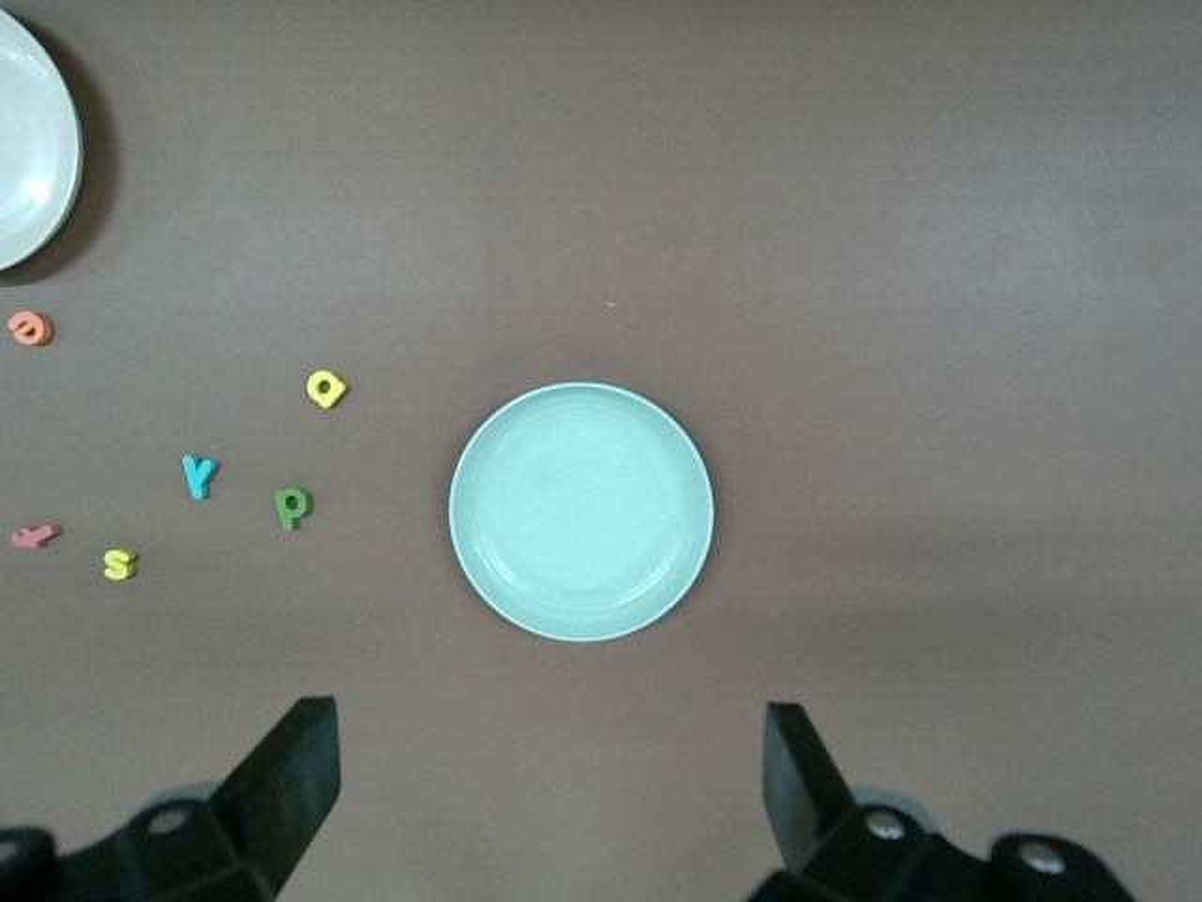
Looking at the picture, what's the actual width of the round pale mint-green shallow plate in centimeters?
In reality, the round pale mint-green shallow plate is 19.9 cm wide.
